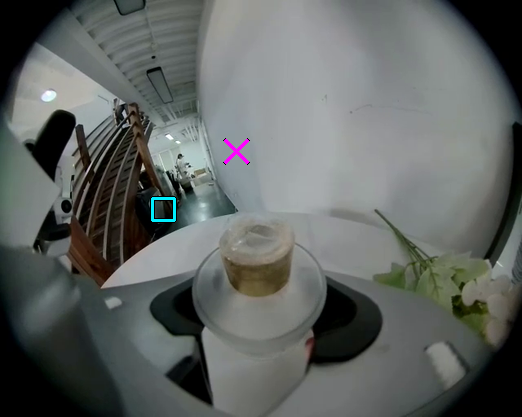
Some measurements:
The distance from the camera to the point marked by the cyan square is 1.94 metres.
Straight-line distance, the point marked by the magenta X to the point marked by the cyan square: 2.00 metres.
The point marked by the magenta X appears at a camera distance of 0.87 metres.
